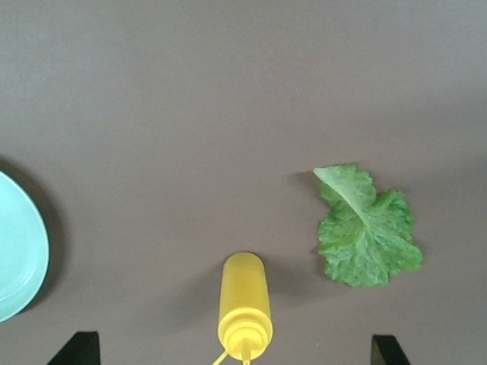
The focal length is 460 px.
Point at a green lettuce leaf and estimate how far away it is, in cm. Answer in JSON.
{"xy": [367, 246], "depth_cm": 52.0}
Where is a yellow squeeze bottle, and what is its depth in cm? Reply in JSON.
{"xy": [245, 331], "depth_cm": 38.7}
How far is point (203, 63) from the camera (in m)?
0.48
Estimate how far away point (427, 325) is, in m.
0.56
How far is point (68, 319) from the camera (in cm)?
53.7
